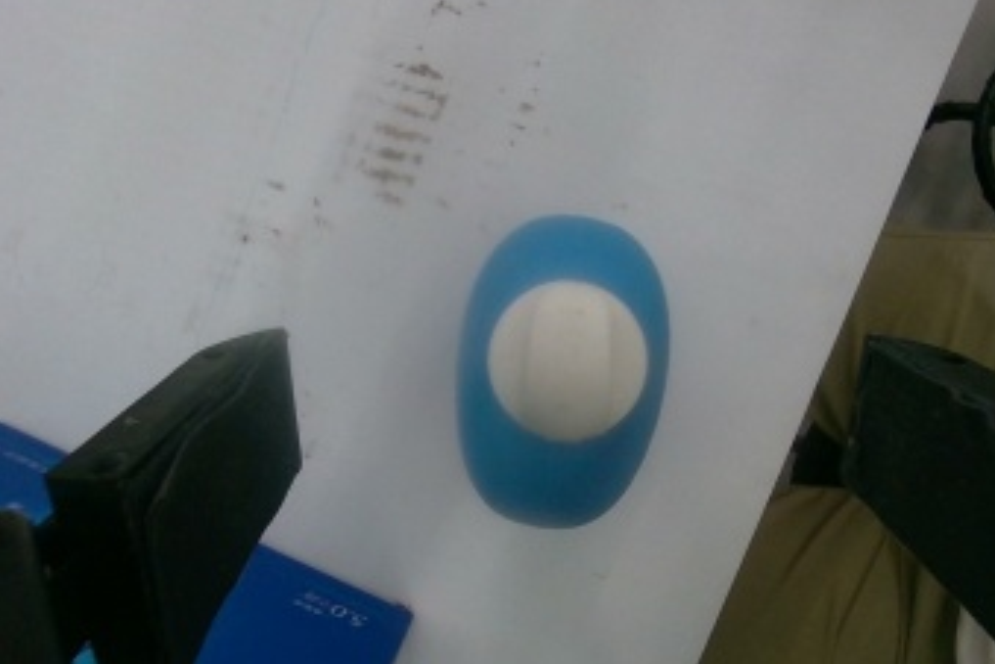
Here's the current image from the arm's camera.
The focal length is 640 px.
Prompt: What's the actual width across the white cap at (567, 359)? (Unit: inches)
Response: 1.3 in

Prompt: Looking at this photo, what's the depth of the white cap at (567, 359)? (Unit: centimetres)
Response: 12.6 cm

